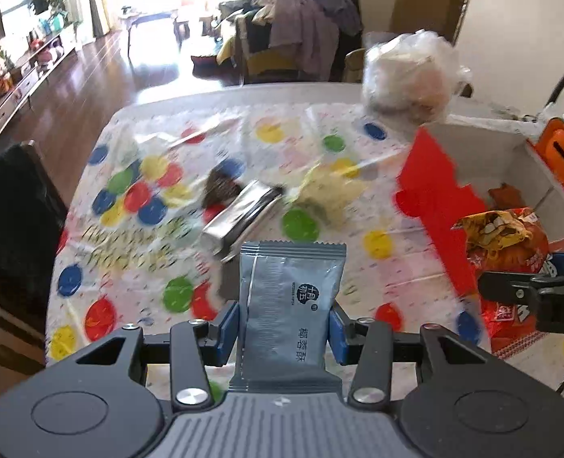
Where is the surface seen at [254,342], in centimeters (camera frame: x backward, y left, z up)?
(-13.5, 1.3, -5.4)

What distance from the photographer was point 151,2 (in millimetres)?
2577

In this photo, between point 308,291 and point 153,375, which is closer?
point 308,291

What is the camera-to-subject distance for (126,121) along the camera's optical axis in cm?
50.4

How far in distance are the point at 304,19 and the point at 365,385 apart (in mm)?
2000

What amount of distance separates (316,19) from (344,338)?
1.986 metres

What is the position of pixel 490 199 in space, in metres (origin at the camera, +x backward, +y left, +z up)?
(-0.398, -0.332, 0.048)

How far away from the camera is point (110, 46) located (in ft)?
10.034

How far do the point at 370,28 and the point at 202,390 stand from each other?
2453 mm

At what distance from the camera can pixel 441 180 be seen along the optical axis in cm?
34.1

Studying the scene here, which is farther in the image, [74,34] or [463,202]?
[74,34]

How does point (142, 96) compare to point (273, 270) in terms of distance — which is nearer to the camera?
point (273, 270)

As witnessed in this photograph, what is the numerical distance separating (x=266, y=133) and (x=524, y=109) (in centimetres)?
104.3

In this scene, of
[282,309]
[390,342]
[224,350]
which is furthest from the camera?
[282,309]

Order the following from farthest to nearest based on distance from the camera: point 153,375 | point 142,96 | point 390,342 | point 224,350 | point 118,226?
point 142,96 > point 118,226 > point 153,375 > point 224,350 > point 390,342

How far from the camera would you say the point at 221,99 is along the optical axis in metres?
0.563

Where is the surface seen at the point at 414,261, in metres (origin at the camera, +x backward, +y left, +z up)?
(-0.357, -0.169, -0.040)

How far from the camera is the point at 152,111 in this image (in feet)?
1.731

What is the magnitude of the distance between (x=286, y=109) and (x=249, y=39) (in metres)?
1.499

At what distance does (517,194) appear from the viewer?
1.251ft

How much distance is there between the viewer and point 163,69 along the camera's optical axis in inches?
96.11

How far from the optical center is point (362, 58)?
0.797m

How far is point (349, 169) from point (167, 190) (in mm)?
271
